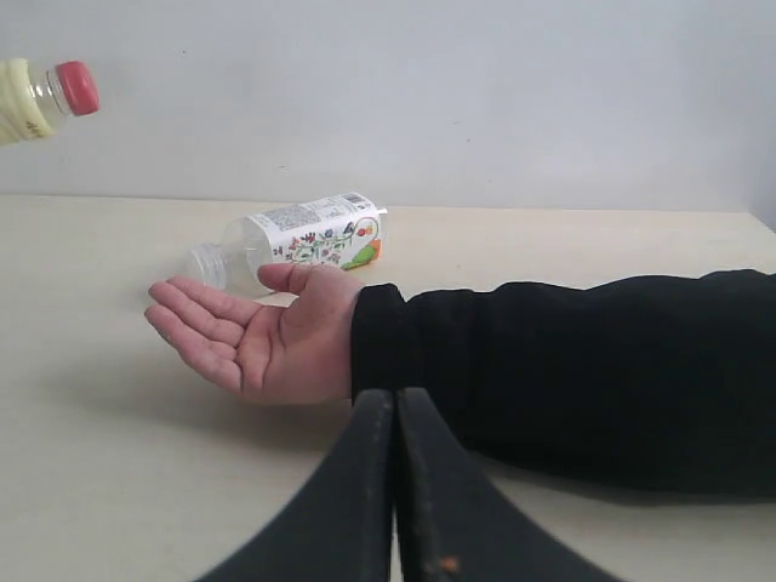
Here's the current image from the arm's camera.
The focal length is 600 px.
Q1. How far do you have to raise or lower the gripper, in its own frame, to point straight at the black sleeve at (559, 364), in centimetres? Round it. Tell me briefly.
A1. Shift 7 cm down.

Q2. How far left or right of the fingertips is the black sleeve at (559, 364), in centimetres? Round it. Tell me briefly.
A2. It's 9 cm right.

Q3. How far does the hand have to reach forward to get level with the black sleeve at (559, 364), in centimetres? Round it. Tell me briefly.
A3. Roughly 16 cm ahead of the tips.

